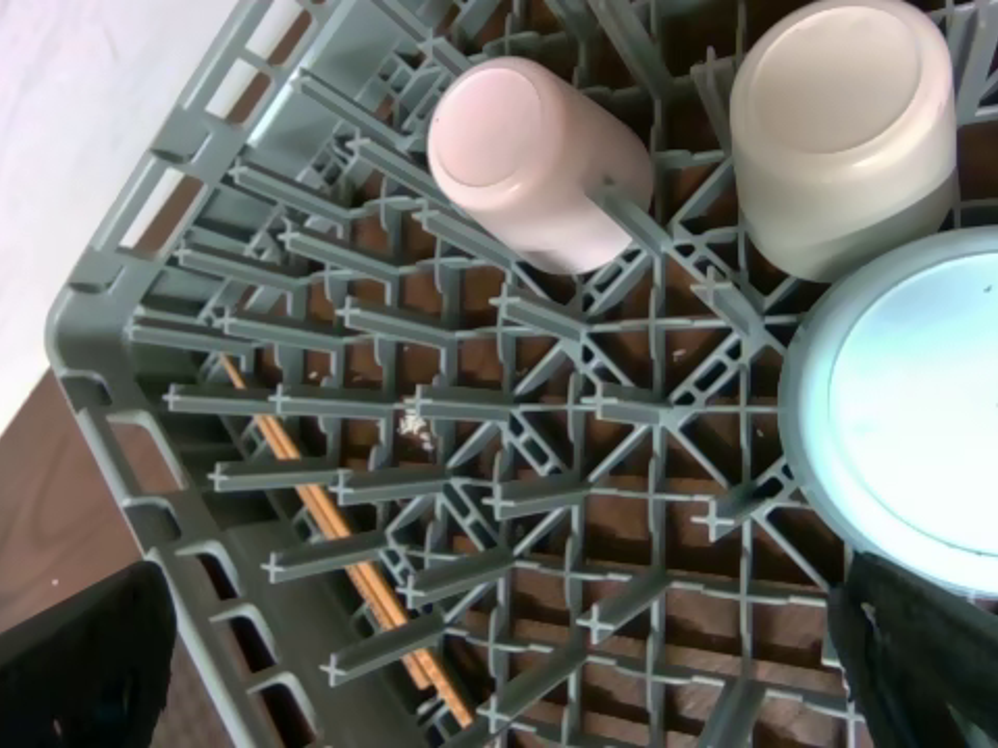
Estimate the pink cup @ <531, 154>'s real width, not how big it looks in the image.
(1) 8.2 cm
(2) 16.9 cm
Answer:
1
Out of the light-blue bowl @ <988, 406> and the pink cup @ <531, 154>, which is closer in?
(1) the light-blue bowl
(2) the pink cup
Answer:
1
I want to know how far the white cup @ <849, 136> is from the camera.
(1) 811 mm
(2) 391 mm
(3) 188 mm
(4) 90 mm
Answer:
3
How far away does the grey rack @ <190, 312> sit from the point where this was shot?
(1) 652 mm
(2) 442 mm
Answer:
2
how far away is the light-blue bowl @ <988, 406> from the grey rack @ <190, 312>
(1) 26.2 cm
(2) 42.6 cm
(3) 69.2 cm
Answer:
2
